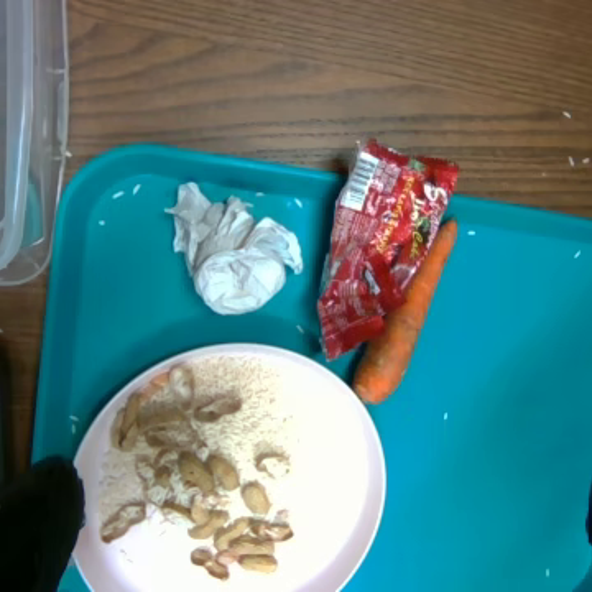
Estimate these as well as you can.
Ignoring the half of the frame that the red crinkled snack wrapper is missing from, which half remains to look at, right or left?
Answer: right
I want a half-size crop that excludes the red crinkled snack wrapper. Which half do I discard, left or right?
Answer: right
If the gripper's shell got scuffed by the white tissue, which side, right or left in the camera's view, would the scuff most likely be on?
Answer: left
